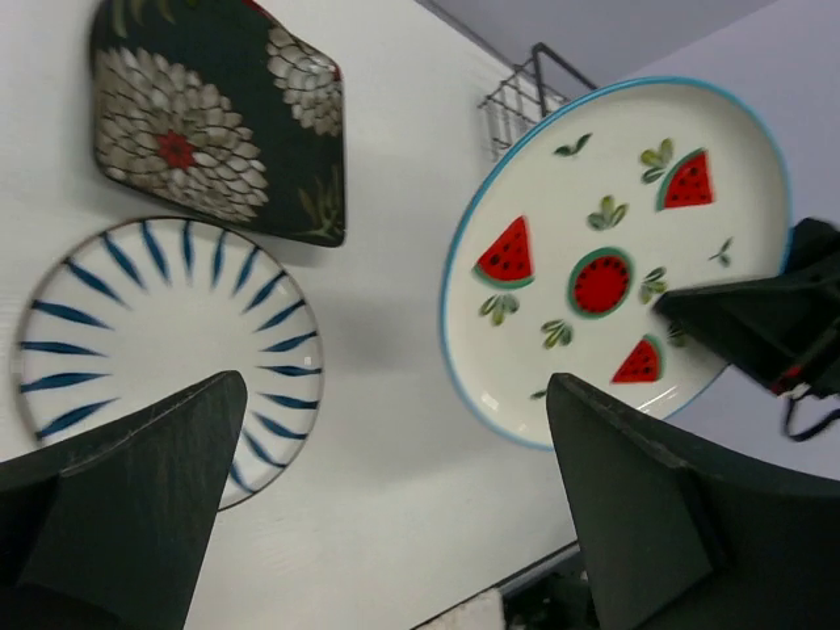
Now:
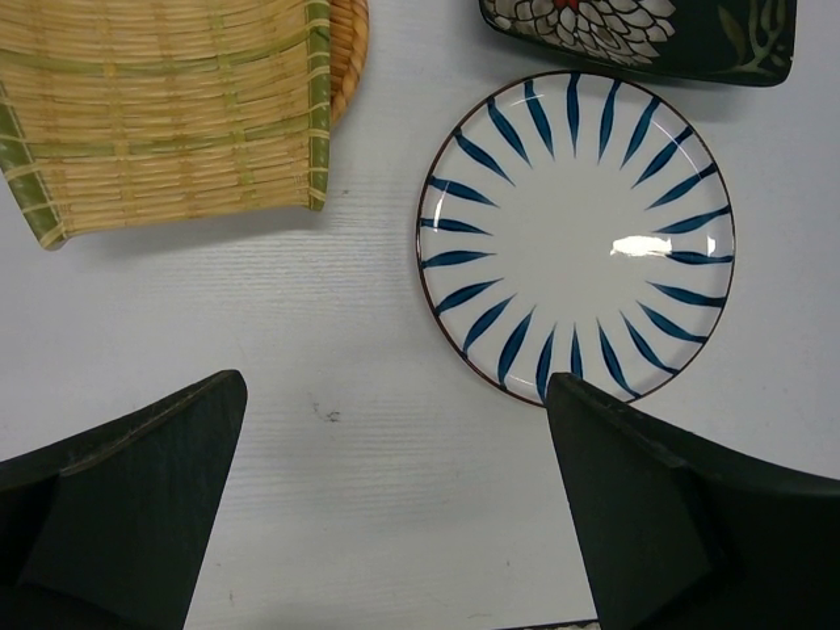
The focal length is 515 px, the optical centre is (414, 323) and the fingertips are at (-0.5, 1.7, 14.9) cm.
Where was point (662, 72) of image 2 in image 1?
[257, 229]
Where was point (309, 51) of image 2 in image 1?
out of view
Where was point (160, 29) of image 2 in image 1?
out of view
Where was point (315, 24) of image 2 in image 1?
out of view
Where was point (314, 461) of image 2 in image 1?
out of view
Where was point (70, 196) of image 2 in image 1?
out of view
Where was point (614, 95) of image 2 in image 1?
[223, 240]
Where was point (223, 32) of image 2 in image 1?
out of view
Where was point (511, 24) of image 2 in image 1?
[125, 175]
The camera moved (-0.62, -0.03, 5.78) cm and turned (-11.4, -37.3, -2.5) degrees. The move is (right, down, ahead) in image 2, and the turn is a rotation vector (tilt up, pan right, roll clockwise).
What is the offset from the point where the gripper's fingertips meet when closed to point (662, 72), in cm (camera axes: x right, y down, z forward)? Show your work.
Same point in image 1: (257, 229)
Lens distortion: too large to triangulate
Depth by eye ≈ 28.3 cm
Right of the camera ≈ 13.8 cm
Down from the camera ≈ -14.0 cm
From the fingertips = (right, down, depth) − fingertips = (13.8, -14.0, 28.3) − (-0.5, 1.7, 14.9) = (14.3, -15.7, 13.4) cm
Between the fingers? no
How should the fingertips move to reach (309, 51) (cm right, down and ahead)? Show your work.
Same point in image 1: out of view, so can't triangulate
Depth by eye ≈ 24.6 cm
Right of the camera = (x − centre x) × depth ÷ focal length = (309 − 414) × 24.6 ÷ 515 = -5.0 cm
Down from the camera = (y − centre y) × depth ÷ focal length = (51 − 323) × 24.6 ÷ 515 = -13.0 cm
From the fingertips = (right, down, depth) − fingertips = (-5.0, -13.0, 24.6) − (-0.5, 1.7, 14.9) = (-4.5, -14.7, 9.7) cm
Between the fingers? no
